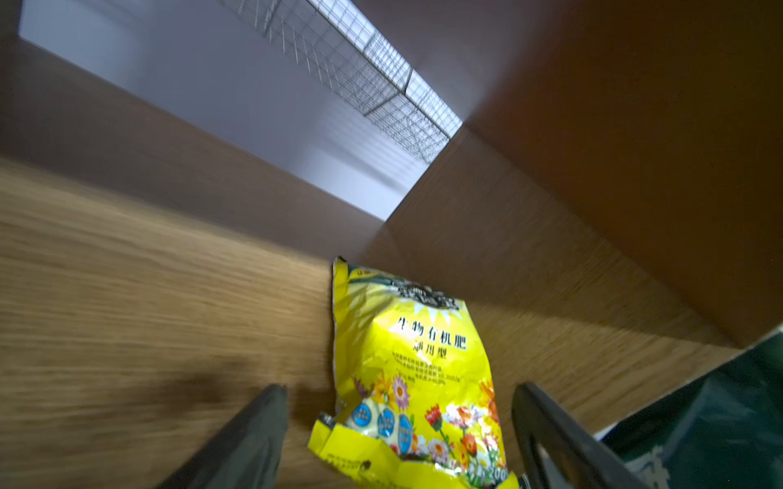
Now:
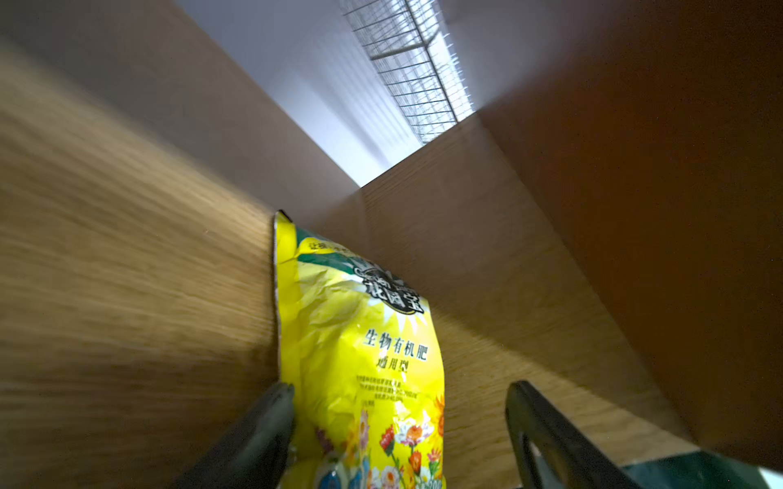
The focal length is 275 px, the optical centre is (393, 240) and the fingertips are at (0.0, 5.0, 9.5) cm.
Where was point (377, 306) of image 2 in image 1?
[407, 302]
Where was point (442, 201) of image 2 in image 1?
[454, 210]
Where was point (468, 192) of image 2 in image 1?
[474, 195]
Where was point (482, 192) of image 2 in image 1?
[487, 189]
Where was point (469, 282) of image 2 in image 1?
[496, 270]
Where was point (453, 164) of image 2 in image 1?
[457, 173]
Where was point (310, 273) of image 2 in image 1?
[356, 289]
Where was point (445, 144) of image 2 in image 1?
[446, 160]
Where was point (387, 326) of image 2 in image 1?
[418, 316]
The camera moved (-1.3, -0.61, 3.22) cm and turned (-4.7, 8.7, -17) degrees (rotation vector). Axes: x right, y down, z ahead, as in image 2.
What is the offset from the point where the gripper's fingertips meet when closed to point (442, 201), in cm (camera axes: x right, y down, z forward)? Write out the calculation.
In image 1: (454, 210)
Lens distortion: small
Corrected for the turn = (454, 210) rotated by (4.7, -8.7, 17) degrees = (422, 201)
Disparity in x = 422 − 442 = -20 px
Pixels from centre = 422 − 393 = 29 px
Depth = (focal length × move right − pixels from centre × move ahead) ÷ disparity = (275 × (-1.3) − 29 × 3.22) ÷ (-20) = (-357.5 − 93.38) ÷ (-20) = -450.88 ÷ (-20) = 22.5 cm
Right of the camera ≈ 4.0 cm
Down from the camera ≈ -3.0 cm
Offset = (right, down, depth) − fingertips = (4.0, -3.0, 22.5) − (0.0, 5.0, 9.5) = (4.0, -8.0, 13.0) cm
Would the fingertips close on that exact spot? no
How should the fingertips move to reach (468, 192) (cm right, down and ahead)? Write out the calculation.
In image 1: (474, 195)
Lens distortion: small
Corrected for the turn = (474, 195) rotated by (4.7, -8.7, 17) degrees = (444, 193)
Disparity in x = 444 − 468 = -24 px
Pixels from centre = 444 − 393 = 51 px
Depth = (focal length × move right − pixels from centre × move ahead) ÷ disparity = (275 × (-1.3) − 51 × 3.22) ÷ (-24) = (-357.5 − 164.22) ÷ (-24) = -521.72 ÷ (-24) = 21.7 cm
Right of the camera ≈ 6.0 cm
Down from the camera ≈ -3.6 cm
Offset = (right, down, depth) − fingertips = (6.0, -3.6, 21.7) − (0.0, 5.0, 9.5) = (6.0, -8.6, 12.2) cm
Would the fingertips close on that exact spot? no
